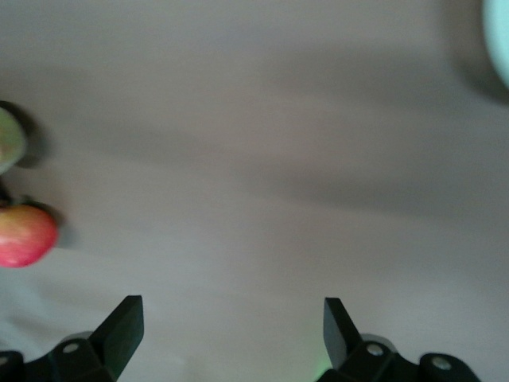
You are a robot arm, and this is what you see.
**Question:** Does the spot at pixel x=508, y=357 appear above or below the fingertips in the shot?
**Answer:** The spot at pixel x=508, y=357 appears below the fingertips in the shot.

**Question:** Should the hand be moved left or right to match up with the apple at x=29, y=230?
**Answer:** Going by the photo, left.

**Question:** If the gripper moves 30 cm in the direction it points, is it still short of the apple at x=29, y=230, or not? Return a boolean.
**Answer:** False

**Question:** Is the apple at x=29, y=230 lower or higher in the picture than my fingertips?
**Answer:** In the picture, the apple at x=29, y=230 appears higher than the fingertips.

